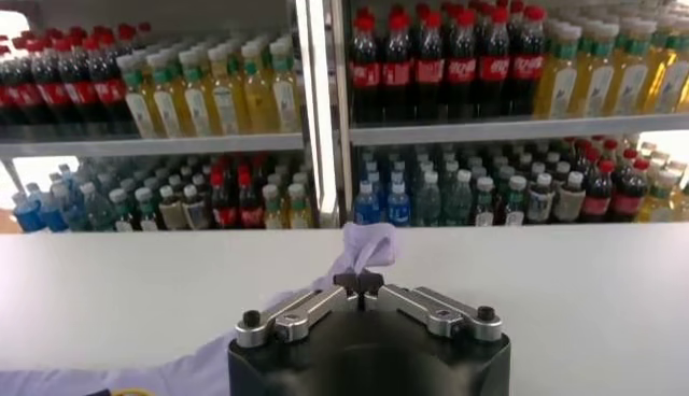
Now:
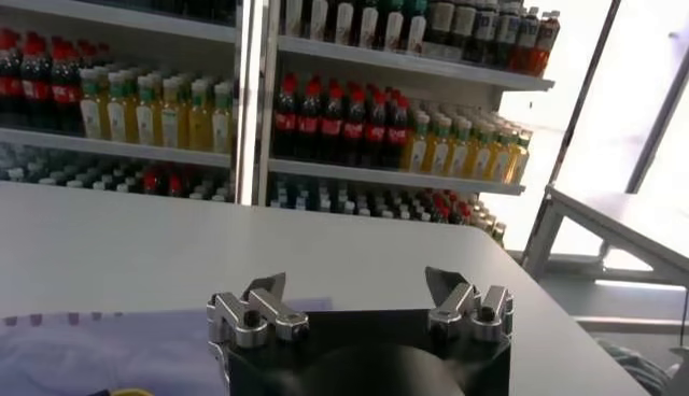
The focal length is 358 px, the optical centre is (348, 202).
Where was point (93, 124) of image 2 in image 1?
[144, 121]
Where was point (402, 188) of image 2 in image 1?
[530, 141]
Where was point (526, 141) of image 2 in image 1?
out of view
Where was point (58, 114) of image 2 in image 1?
[109, 116]
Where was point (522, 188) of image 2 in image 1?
out of view
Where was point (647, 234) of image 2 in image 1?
out of view
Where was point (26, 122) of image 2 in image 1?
[82, 131]
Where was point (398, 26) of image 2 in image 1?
out of view
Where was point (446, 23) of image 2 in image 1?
out of view
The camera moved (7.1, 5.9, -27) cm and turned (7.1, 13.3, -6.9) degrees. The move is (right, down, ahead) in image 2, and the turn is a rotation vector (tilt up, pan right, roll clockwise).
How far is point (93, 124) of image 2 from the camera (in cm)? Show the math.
In image 1: (144, 121)
Lens distortion: small
Without the rotation = (144, 121) rotated by (-7.1, -13.3, 6.9) degrees = (34, 124)
Parallax in x = 34 - 93 = -59 px
Pixels from centre = 34 - 348 = -314 px
Depth = (focal length * move right - pixels from centre * move ahead) / parallax = (358 * 7.1 - (-314) * (-27)) / (-59) = (2541.8 - 8478) / (-59) = -5936.2 / (-59) = 100.6 cm
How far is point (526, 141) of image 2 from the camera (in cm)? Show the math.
In image 1: out of view, so can't triangulate
Depth: about 118.2 cm
